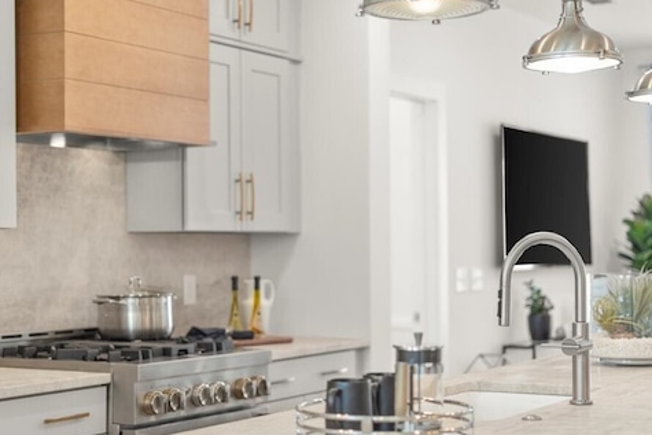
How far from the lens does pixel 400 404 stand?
235 centimetres

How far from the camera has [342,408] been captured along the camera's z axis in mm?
2309

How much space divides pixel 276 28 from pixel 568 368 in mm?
2126

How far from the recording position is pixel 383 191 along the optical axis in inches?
211

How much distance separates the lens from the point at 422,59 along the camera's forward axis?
6535mm

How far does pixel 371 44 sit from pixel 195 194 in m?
1.08

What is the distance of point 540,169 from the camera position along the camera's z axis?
302 inches

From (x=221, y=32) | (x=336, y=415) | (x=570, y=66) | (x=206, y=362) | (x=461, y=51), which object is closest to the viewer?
(x=336, y=415)

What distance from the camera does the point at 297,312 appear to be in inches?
214

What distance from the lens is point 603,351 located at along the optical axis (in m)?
3.93

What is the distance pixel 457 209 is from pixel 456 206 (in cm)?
2

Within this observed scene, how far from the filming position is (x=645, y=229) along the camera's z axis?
8580mm

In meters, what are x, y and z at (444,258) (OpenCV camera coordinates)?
(0.66, 0.23, 6.72)

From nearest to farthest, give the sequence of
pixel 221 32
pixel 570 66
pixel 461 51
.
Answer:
pixel 570 66 → pixel 221 32 → pixel 461 51

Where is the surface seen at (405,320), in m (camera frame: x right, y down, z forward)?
(0.45, 0.58, 6.83)

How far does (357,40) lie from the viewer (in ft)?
17.4

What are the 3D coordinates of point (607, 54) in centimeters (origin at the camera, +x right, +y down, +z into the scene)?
(78, -45, 333)

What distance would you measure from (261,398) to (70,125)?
1235 mm

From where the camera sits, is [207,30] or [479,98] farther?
[479,98]

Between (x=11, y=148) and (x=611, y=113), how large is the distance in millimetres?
5993

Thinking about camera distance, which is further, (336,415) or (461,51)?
(461,51)

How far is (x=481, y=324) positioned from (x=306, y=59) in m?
2.35

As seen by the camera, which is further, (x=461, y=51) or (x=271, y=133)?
(x=461, y=51)
